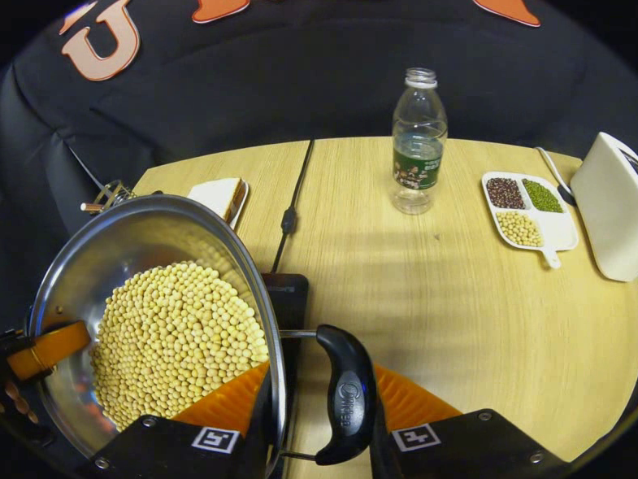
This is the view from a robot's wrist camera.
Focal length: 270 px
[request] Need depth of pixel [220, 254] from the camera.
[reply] The distance between the lens and pixel [220, 254] is 16.7cm.
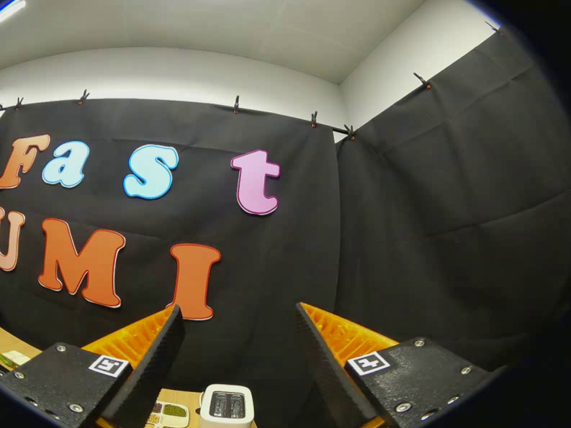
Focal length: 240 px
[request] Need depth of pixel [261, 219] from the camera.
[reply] The distance between the lens and pixel [261, 219] is 66.9cm.
